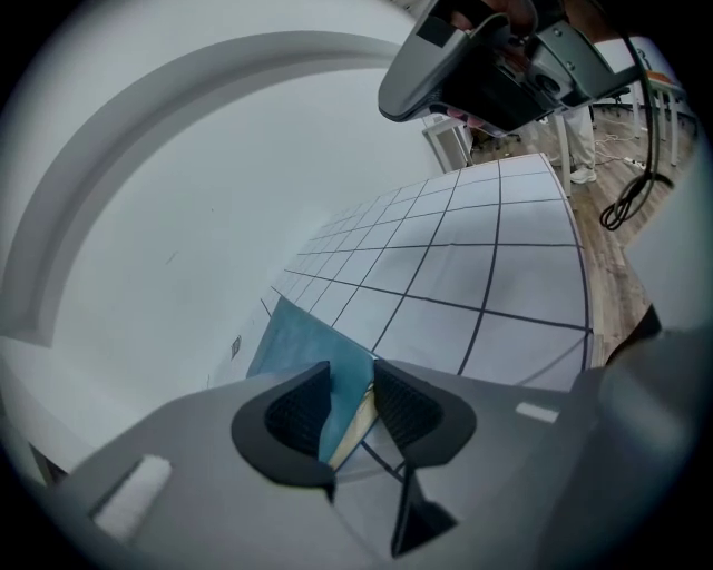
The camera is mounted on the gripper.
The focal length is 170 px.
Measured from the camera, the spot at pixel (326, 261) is 34.0 cm away.
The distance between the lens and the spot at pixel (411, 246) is 20.0 cm.
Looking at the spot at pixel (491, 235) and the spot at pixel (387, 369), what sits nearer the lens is the spot at pixel (387, 369).
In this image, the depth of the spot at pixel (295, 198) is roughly 51.5 cm.
